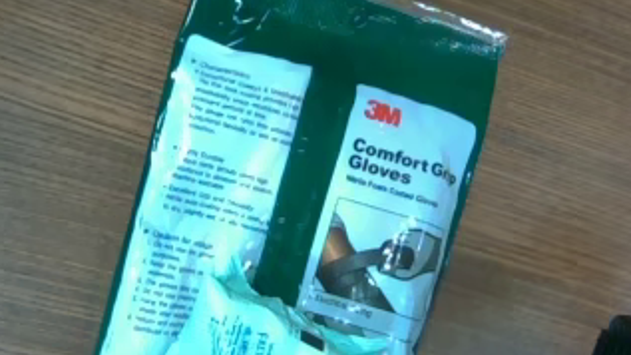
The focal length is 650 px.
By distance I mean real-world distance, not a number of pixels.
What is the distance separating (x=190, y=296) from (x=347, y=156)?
3.20 inches

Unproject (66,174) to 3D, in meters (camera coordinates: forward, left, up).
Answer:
(0.243, 0.096, 0.001)

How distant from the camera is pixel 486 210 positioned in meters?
0.292

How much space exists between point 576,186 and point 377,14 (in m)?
0.121

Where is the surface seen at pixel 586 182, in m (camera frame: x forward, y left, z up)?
(0.305, -0.122, -0.002)

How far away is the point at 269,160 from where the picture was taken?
25.2 cm

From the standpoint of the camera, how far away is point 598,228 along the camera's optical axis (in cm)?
30.7

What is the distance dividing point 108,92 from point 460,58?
0.488 feet

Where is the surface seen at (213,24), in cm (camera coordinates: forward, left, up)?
(24.9, 4.0, 6.0)

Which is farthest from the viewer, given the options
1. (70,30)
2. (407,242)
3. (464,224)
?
(464,224)

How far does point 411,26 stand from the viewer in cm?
27.4

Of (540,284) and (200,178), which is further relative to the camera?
(540,284)

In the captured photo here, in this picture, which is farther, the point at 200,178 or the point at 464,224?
the point at 464,224

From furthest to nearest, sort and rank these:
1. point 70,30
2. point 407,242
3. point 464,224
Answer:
1. point 464,224
2. point 407,242
3. point 70,30

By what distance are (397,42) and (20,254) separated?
0.563 feet

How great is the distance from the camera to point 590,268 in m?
0.306

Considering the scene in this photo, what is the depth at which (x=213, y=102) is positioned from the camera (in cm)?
24.7

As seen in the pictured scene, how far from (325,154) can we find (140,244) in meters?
0.079

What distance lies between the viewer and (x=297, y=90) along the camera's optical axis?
10.04 inches

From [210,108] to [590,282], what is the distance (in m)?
0.189

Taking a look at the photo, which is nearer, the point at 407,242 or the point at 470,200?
the point at 407,242

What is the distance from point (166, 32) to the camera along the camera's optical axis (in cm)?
25.3

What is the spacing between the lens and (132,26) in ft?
0.817
